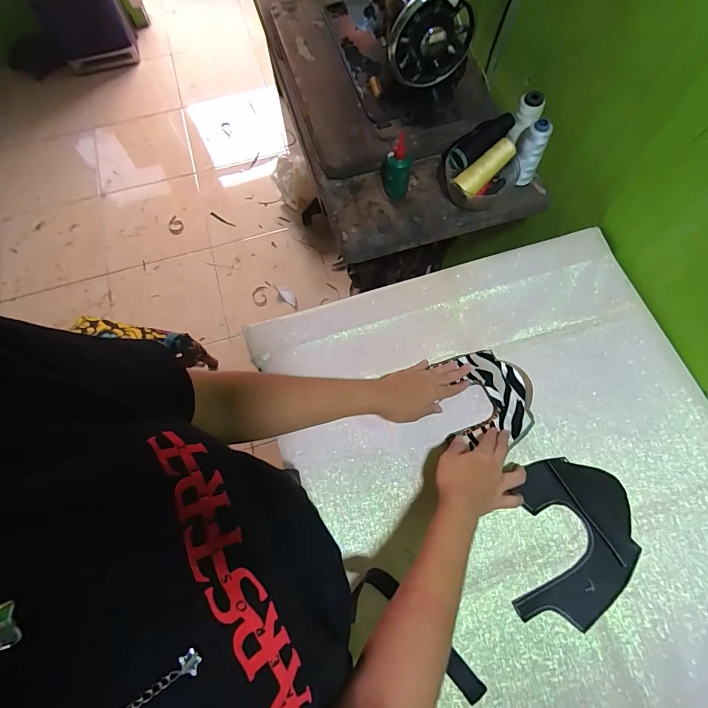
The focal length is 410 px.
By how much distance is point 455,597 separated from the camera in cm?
37.7

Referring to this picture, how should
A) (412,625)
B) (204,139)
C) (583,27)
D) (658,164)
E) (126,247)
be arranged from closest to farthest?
(412,625), (658,164), (583,27), (126,247), (204,139)

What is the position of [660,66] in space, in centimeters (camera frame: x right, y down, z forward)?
(40.1, -37.6, 53.6)

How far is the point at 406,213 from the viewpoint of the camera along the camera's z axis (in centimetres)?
73.6

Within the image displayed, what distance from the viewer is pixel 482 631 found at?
1.623ft

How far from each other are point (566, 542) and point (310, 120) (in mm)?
824

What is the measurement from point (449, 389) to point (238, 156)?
1.765 meters

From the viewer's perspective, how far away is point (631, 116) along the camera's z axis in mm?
594

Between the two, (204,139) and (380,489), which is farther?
(204,139)

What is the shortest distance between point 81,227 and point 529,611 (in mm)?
1905

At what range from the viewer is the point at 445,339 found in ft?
2.077

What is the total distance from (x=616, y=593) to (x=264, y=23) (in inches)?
47.00

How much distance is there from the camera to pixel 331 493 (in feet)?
1.836

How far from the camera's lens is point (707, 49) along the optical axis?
1.556 feet

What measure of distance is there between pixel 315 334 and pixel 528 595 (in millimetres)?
449

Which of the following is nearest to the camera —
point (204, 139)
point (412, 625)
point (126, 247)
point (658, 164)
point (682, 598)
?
point (412, 625)

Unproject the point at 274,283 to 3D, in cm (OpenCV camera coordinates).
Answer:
(-30.0, -26.3, 153.8)

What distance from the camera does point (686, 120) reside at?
0.508m

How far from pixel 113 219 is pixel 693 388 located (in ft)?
6.286

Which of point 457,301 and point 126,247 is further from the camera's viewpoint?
point 126,247

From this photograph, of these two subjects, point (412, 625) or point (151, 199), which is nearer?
point (412, 625)

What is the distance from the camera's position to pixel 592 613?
494 mm

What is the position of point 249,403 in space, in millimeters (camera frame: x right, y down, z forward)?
(-103, 49, 407)
